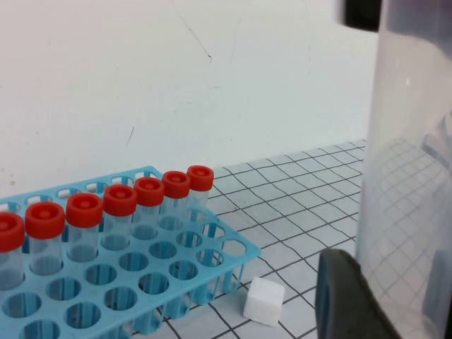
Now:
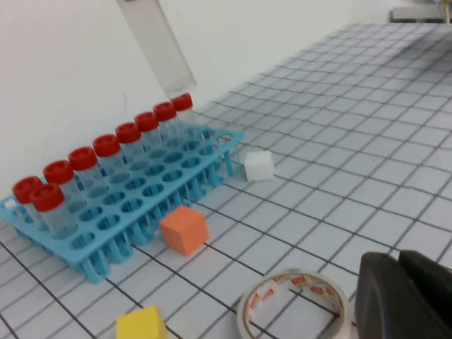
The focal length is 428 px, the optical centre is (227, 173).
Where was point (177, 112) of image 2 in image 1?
[190, 191]
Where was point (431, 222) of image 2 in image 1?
out of view
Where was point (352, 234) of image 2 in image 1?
out of view
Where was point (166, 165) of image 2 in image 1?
[150, 259]
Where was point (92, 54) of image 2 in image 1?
[116, 72]
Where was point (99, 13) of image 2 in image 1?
[145, 30]
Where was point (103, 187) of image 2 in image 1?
[55, 264]
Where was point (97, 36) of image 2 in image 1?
[131, 54]
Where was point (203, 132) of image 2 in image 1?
[209, 224]
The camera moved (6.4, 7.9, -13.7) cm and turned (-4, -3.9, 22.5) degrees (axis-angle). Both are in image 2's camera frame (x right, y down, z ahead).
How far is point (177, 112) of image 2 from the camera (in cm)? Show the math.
Same point in image 1: (190, 191)
Lens distortion: small
Corrected for the turn = (190, 191) rotated by (4, 3.9, -22.5) degrees = (222, 169)
Parallax in y = 169 - 112 = 57 px
Pixels from centre = 169 - 173 = -4 px
Depth = (focal length × move down - pixels from centre × move ahead) / parallax = (428 × 7.9 - (-4) × (-13.7)) / 57 = (3381.2 - 54.8) / 57 = 3326.4 / 57 = 58.4 cm
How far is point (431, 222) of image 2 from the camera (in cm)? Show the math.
Same point in image 1: out of view, so can't triangulate
Depth ≈ 43.8 cm
